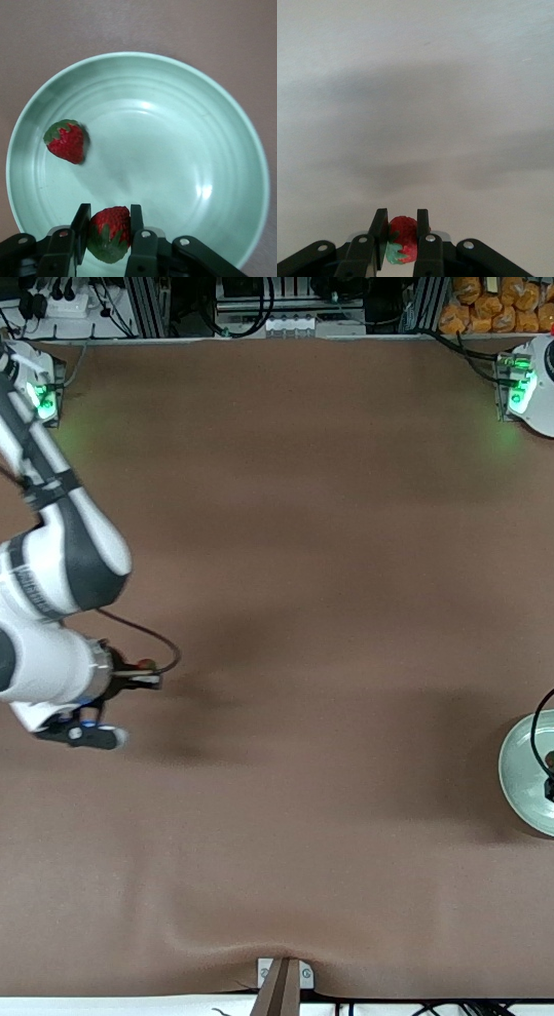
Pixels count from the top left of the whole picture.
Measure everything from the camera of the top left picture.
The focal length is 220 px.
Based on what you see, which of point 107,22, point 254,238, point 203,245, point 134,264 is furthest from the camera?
point 107,22

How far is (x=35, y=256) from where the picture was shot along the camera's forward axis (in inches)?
4.05

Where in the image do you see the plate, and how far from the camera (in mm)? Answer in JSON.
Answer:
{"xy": [186, 145], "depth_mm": 180}

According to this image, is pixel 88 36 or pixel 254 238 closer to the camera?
pixel 254 238

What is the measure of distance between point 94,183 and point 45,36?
13.5 centimetres

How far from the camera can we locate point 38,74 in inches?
7.59

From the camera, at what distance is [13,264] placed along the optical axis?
95mm

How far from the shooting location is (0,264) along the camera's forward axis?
89 mm

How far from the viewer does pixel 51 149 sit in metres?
0.169

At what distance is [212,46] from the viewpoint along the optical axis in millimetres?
172

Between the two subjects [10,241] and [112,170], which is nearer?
[10,241]

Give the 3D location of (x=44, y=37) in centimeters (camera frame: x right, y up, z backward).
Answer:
(-8.1, 8.7, -18.8)

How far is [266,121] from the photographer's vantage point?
0.174m

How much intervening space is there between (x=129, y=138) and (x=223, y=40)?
0.103 meters

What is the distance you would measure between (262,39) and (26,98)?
0.198 metres

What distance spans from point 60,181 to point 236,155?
0.485 feet

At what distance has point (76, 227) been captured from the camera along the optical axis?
0.411 feet

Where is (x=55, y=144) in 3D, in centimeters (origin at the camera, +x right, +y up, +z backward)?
(-6.4, -0.5, -16.7)
